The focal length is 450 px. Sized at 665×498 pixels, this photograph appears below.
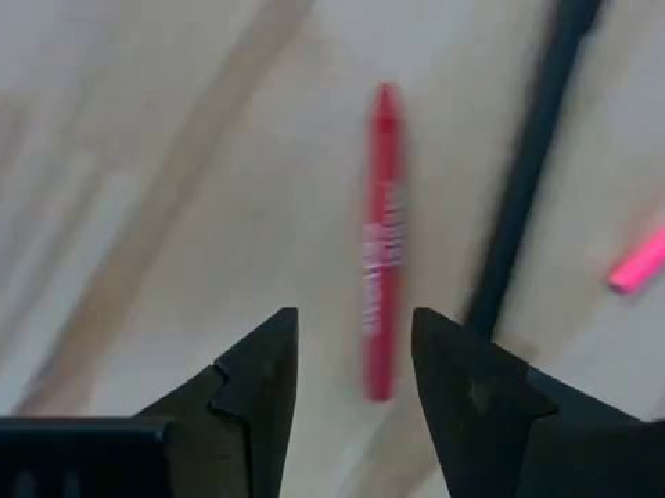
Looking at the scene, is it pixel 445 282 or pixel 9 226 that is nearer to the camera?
pixel 9 226

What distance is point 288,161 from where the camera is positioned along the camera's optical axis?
0.392ft

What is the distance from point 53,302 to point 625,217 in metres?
0.168

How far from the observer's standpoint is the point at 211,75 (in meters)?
0.113

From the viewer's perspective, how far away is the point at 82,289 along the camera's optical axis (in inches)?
4.58

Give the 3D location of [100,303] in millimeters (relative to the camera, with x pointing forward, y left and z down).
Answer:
(118, 62, 15)

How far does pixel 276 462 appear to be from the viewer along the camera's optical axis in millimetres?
77

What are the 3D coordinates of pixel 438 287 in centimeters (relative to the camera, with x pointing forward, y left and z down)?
(13.3, -3.1, 1.1)

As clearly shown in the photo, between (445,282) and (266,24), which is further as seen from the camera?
(445,282)

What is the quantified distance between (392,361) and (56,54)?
121mm

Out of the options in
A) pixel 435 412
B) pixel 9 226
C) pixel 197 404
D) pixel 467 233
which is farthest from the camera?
pixel 467 233

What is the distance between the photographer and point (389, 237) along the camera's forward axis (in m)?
0.127

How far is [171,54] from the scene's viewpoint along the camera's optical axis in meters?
0.110

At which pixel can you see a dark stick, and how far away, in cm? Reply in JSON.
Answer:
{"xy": [527, 165], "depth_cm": 12.8}

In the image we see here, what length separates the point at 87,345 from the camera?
0.119 metres

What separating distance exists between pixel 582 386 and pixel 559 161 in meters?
0.075

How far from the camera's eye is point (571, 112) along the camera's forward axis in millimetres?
131

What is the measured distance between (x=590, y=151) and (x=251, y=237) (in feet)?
0.337
